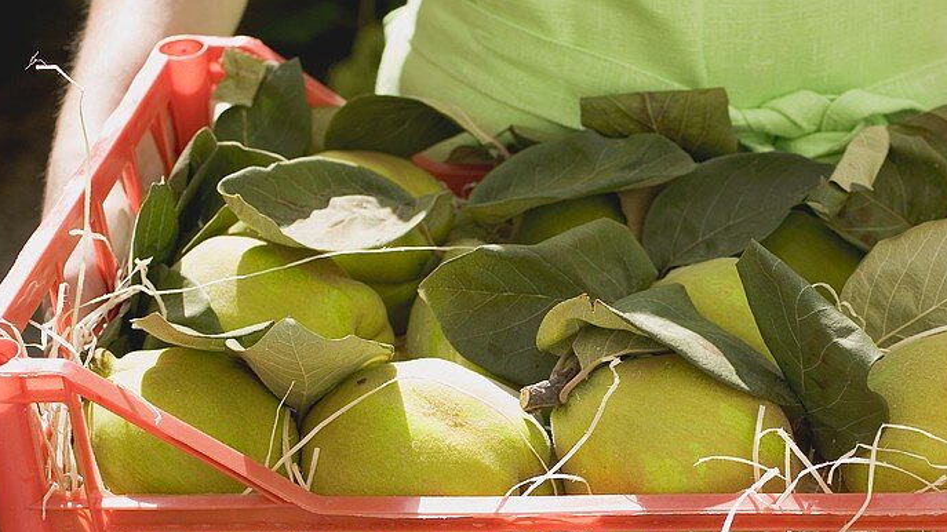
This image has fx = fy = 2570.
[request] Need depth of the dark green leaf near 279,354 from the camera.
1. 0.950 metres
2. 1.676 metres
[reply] 1
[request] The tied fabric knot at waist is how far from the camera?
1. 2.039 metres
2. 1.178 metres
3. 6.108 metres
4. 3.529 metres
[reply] 2
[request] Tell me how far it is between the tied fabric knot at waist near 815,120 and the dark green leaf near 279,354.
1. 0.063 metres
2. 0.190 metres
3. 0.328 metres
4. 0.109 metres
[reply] 3
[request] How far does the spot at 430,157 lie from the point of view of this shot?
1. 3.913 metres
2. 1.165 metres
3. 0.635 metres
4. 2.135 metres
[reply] 2
